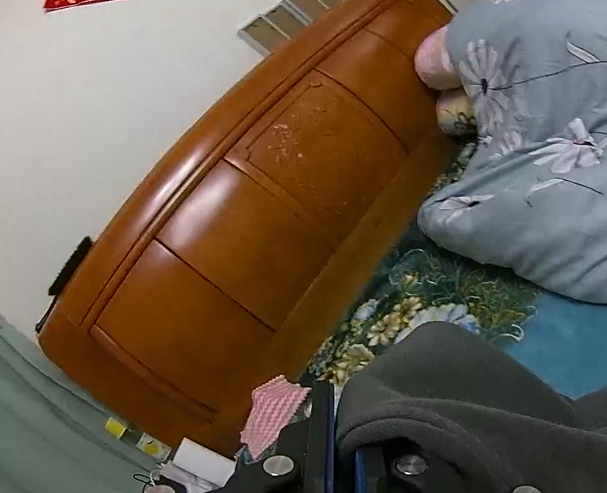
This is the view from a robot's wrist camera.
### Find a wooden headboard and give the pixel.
(263, 216)

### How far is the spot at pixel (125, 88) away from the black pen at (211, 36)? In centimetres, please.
I don't see a black pen.

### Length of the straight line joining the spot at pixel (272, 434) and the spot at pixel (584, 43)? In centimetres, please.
108.9 cm.

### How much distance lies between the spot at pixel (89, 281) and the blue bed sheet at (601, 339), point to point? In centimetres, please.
103.6 cm.

